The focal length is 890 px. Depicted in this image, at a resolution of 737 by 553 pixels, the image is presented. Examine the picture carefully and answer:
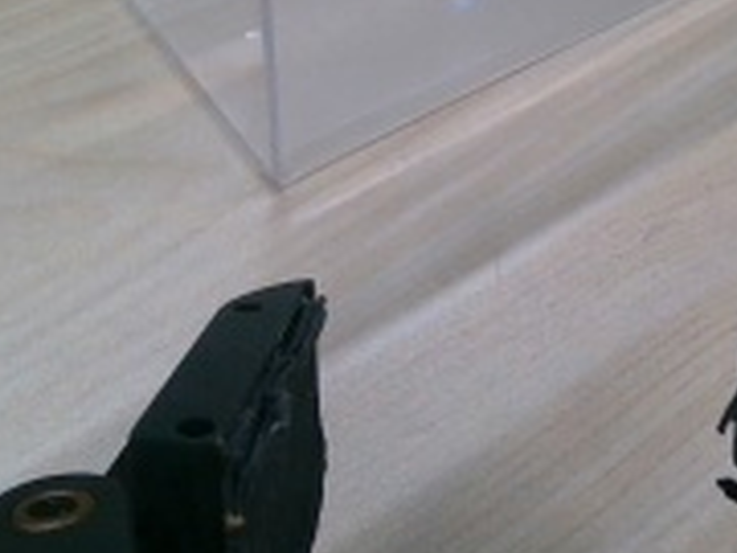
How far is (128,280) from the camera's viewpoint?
0.15m

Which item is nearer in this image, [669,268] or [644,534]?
[644,534]

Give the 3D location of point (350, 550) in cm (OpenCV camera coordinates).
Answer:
(-0.2, 4.1, 13.1)

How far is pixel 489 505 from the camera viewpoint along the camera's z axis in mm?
135

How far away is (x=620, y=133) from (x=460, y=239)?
0.04 metres

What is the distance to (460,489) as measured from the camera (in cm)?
13.7

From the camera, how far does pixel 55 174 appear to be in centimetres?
16.6

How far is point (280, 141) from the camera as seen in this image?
0.494ft

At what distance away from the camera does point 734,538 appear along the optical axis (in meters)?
0.13

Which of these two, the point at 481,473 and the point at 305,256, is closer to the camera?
the point at 481,473

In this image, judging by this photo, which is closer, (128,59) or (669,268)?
(669,268)

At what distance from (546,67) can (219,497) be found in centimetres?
13.8

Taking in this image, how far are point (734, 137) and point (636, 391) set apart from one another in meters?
0.07

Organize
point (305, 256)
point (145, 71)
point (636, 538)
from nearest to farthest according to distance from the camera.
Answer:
1. point (636, 538)
2. point (305, 256)
3. point (145, 71)

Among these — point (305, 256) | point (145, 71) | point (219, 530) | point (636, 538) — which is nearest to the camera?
point (219, 530)

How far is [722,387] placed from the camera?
14.7 cm

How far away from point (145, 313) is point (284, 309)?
0.06m

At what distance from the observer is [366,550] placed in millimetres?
132

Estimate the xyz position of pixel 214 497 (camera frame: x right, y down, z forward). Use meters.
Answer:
(-0.012, 0.017, 0.071)

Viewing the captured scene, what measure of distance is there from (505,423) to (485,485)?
11 mm

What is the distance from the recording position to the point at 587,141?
0.17 m

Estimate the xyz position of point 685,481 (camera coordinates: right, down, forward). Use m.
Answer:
(0.051, 0.033, 0.138)
